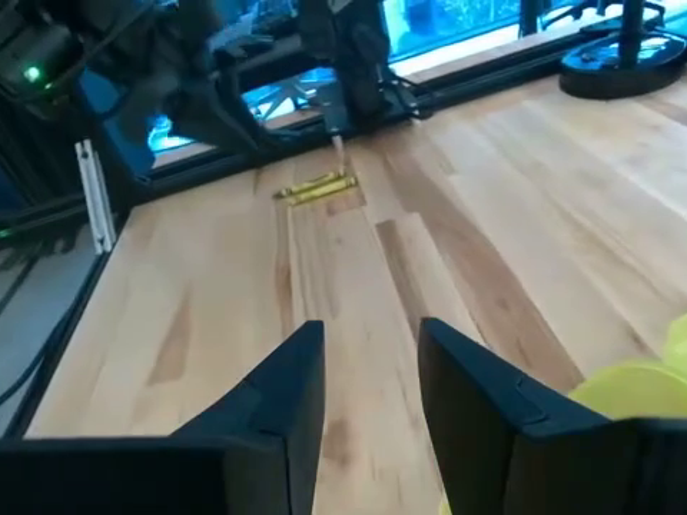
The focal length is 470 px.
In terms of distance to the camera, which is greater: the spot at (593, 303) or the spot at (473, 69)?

The spot at (473, 69).

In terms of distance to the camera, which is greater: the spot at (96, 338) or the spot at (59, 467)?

The spot at (96, 338).

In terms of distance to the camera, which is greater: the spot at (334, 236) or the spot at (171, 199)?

The spot at (171, 199).

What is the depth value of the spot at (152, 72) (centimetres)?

~35.1 centimeters.

